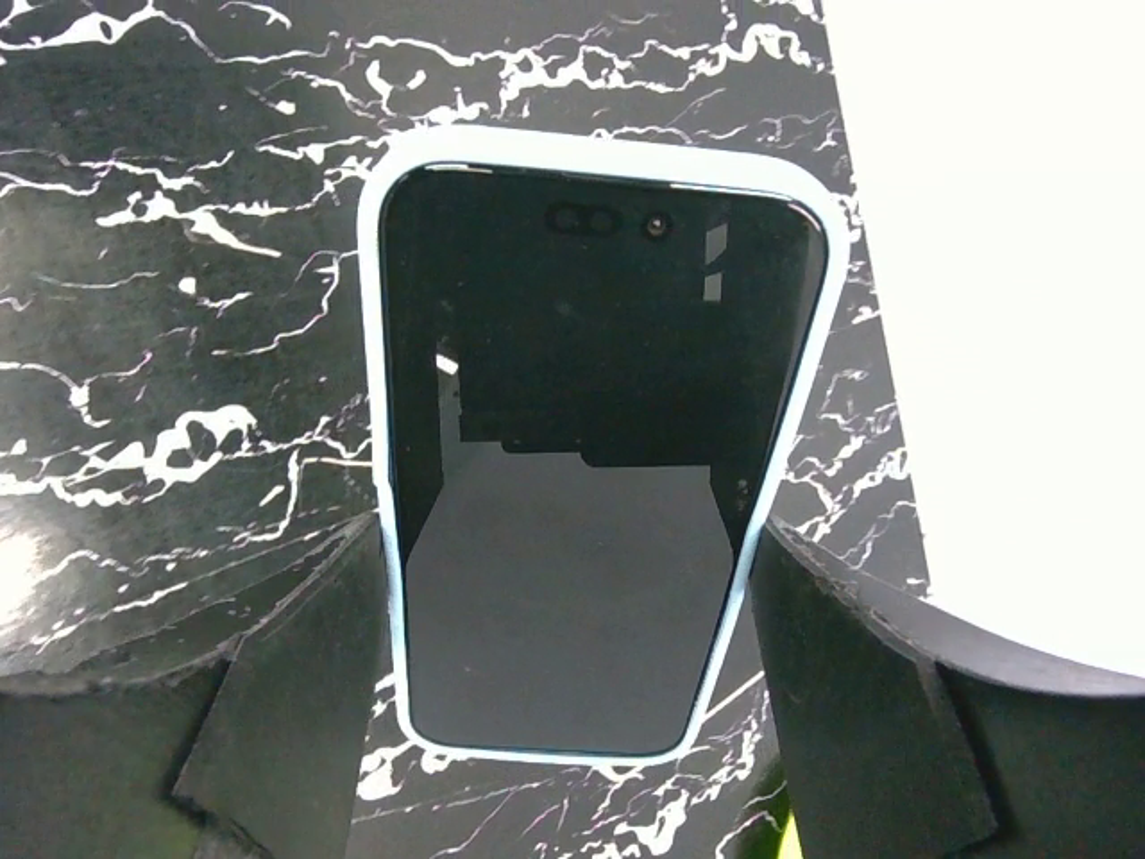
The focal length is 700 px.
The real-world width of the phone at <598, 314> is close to 7.4 centimeters.
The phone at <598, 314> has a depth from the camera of 11.2 centimeters.
